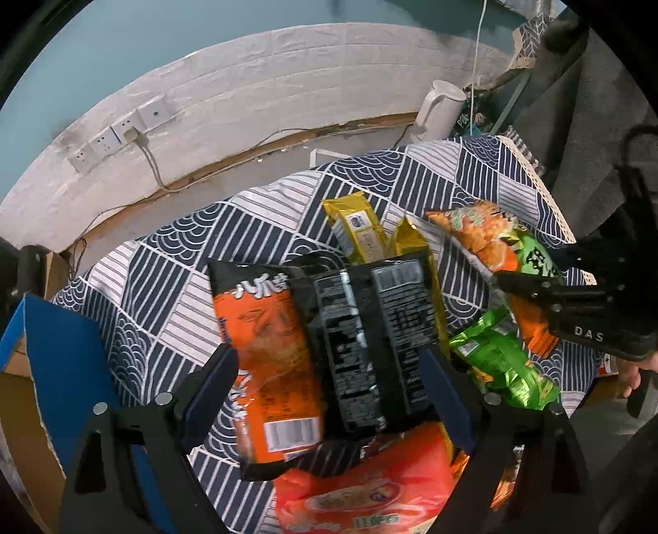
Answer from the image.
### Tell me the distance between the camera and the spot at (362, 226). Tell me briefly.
21.2 centimeters.

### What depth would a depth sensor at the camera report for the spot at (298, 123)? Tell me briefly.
About 68.7 centimeters from the camera.

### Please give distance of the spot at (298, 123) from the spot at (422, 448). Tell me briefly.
83.4 centimeters

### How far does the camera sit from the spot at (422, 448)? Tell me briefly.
13.0 centimeters from the camera.

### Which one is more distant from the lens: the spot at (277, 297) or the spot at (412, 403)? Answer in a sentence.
That's the spot at (277, 297).

